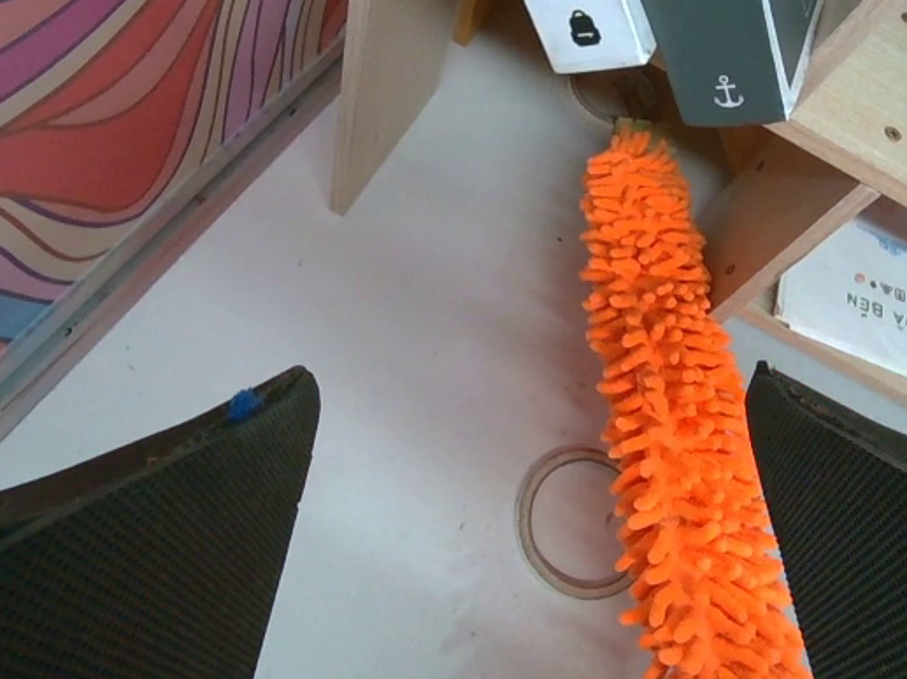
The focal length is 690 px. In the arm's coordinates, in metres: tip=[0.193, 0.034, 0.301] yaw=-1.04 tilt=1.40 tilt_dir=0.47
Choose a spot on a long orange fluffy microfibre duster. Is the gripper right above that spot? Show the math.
Long orange fluffy microfibre duster: pixel (723, 641)
Going straight down, the gripper lands at: (379, 569)
Gap right in the picture: about 0.140 m
Gap up in the picture: about -0.042 m
Picture right, in the arm's axes = (cos(yaw), sin(yaw)) = (cos(-1.04), sin(-1.04)) = (0.506, -0.862)
Picture up, in the arm's axes = (-sin(yaw), cos(yaw)) = (0.862, 0.506)
Move = gap right * picture right + gap up * picture up = 0.140 * (0.506, -0.862) + (-0.042) * (0.862, 0.506) = (0.035, -0.142) m
Target = tip + move = (0.193, 0.034) + (0.035, -0.142) = (0.228, -0.108) m
Distance to move = sqrt(0.035^2 + (-0.142)^2) = 0.146 m
Lined up (within 0.02 m)? 0.146 >= 0.02, so no
